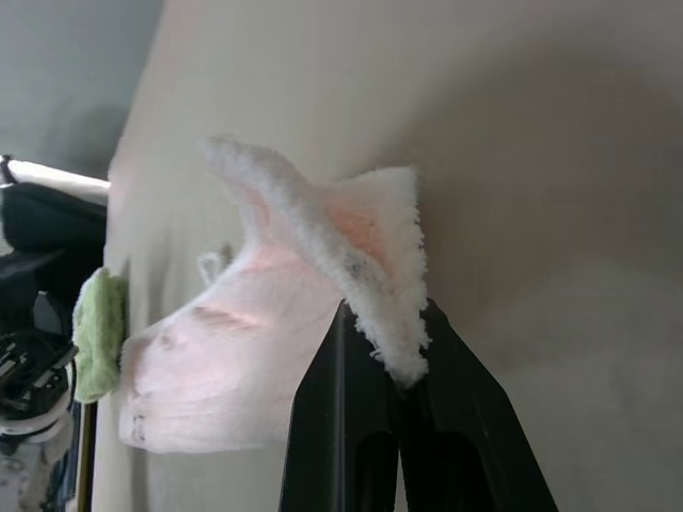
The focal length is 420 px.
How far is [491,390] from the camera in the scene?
2.51 inches

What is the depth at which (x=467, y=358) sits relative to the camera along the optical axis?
67 millimetres

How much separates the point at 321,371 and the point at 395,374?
1.2 cm

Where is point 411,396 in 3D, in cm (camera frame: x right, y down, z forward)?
(1.1, 2.2, 6.5)

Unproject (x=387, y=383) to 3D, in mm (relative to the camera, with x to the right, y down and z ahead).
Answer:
(8, 19, 64)

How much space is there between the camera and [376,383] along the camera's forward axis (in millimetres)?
63

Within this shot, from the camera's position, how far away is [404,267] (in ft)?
0.26

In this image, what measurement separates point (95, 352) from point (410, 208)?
49.1 centimetres

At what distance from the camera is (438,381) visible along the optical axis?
0.06 m

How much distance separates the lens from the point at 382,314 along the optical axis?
7.0 centimetres

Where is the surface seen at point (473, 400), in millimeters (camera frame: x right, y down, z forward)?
(20, 21, 62)

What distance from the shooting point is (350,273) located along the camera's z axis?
7.3cm

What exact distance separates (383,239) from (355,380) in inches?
1.25

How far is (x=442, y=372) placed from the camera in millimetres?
65

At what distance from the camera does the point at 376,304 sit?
0.231ft
